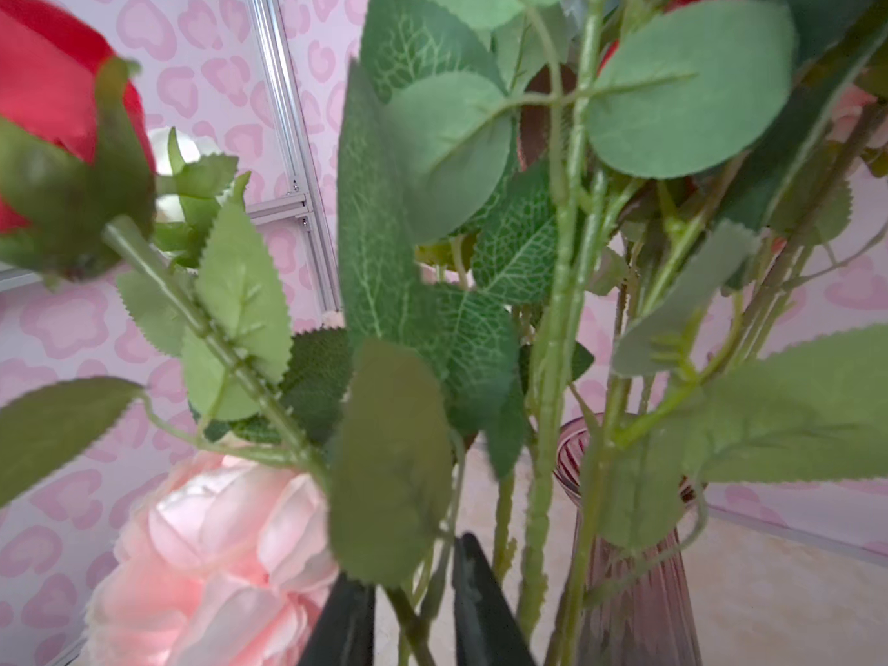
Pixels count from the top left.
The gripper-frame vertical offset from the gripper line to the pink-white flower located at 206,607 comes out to 0.003 m down.
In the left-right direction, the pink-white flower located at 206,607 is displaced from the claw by 0.041 m to the left.
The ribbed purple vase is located 0.308 m from the end effector's fingertips.
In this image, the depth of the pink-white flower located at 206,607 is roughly 0.089 m.
